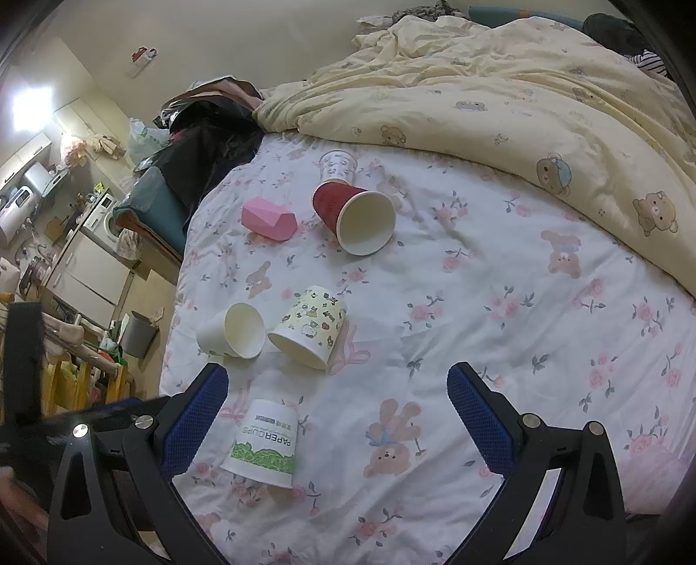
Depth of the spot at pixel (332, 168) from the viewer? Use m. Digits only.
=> 0.414
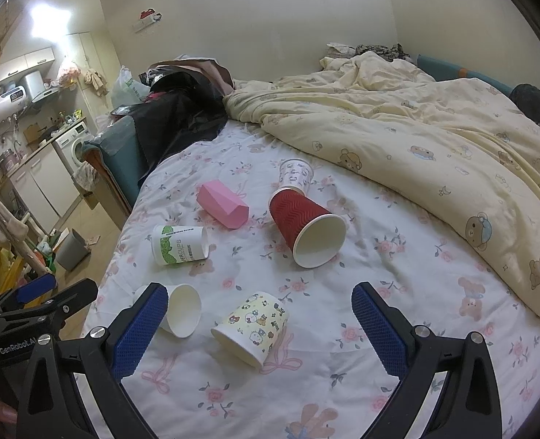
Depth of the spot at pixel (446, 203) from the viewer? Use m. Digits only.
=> 0.271
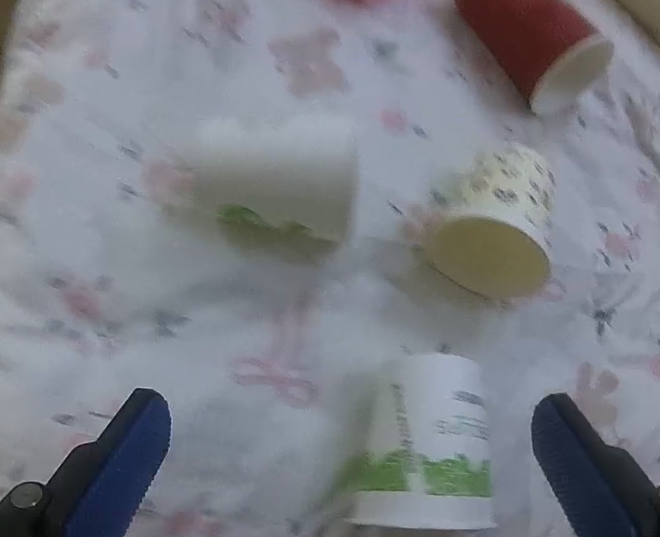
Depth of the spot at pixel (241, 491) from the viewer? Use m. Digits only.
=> 0.223
